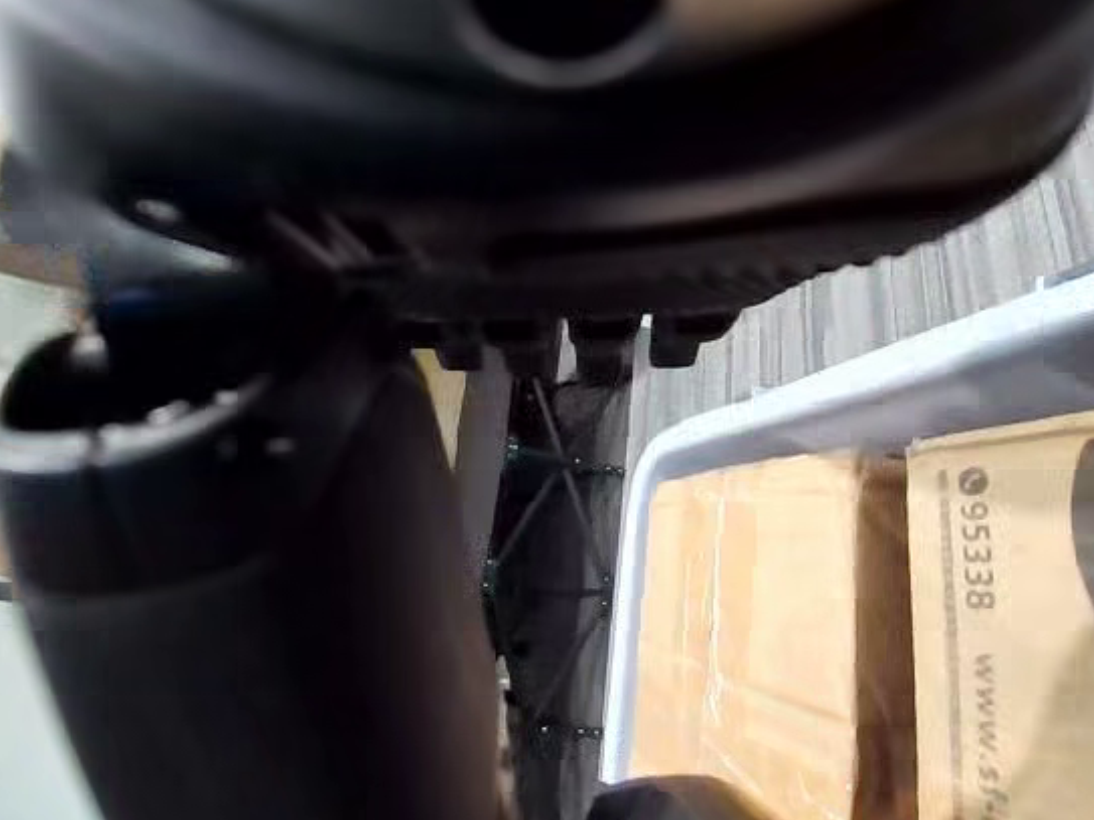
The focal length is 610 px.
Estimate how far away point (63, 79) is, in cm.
4.7
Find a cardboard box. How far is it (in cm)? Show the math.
Position in the image: (774, 635)
Edge pixels: (765, 461), (774, 818)
Size in the image = sqrt((774 - 765)^2 + (818 - 461)^2) = 357 px
Physical size: about 14.3 cm
Depth = focal length * physical size / size in the image = 610 * 14.3 / 357 = 24.4 cm
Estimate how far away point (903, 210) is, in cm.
5.6
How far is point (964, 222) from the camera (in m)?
0.06
